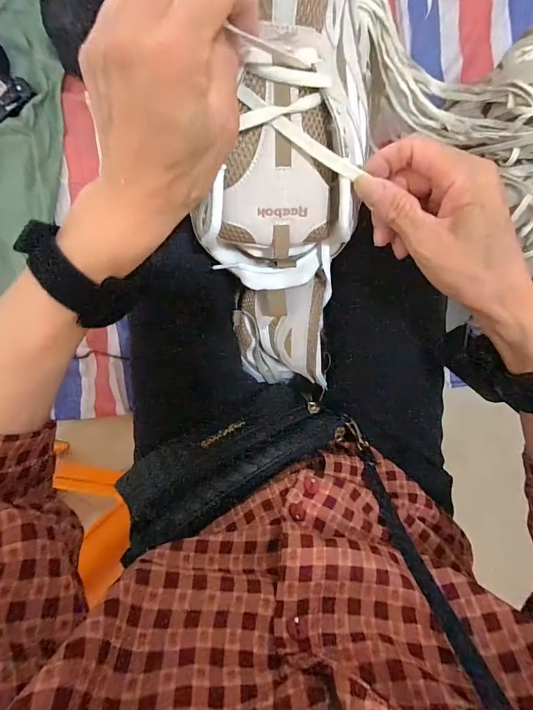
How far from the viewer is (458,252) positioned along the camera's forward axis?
203mm

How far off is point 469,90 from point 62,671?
72.7 centimetres

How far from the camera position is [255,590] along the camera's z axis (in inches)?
9.54

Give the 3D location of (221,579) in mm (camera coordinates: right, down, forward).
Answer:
(-28, 143, 241)

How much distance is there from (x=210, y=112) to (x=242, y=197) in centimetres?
6.8

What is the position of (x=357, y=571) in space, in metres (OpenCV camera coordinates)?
(0.061, 0.143, 0.248)

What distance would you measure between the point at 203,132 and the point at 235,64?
3.9 centimetres

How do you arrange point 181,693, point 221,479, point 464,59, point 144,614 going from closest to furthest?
point 181,693 → point 144,614 → point 221,479 → point 464,59

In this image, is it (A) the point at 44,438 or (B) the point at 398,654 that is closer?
(B) the point at 398,654

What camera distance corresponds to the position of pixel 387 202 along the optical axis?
8.61 inches

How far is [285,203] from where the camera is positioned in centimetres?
24.1

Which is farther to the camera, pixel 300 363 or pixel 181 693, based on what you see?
pixel 300 363

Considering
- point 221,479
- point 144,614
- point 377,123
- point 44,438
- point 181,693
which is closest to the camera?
point 181,693

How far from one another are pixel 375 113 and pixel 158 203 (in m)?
0.560

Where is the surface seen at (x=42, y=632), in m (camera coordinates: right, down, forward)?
(-0.118, 0.147, 0.205)

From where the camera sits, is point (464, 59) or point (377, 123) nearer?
point (377, 123)

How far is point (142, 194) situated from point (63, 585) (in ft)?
0.752

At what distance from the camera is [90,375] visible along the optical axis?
864 millimetres

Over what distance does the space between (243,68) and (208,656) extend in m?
0.341

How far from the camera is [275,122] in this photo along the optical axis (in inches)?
8.55

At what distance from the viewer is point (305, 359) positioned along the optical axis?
0.343 m

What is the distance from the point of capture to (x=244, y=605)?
0.778ft

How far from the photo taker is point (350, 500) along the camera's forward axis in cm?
30.3
